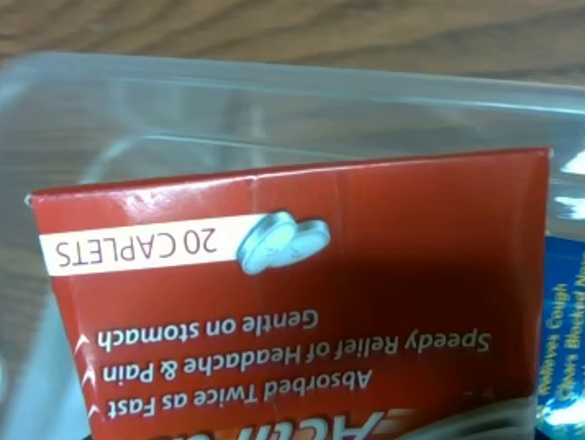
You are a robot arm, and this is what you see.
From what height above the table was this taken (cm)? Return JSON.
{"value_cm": 18.6}
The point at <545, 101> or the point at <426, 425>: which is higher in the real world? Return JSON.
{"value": "point at <426, 425>"}
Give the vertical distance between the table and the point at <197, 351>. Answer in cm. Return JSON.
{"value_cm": 12.7}
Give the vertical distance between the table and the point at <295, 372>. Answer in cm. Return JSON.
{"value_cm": 12.2}
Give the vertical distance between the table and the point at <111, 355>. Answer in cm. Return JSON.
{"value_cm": 13.0}
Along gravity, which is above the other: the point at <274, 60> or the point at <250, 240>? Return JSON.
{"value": "point at <250, 240>"}
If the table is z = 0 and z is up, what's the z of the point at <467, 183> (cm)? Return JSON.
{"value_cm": 12.3}
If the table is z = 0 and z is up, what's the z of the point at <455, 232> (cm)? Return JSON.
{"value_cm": 12.2}
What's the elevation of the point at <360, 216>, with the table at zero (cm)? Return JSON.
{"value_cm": 12.6}
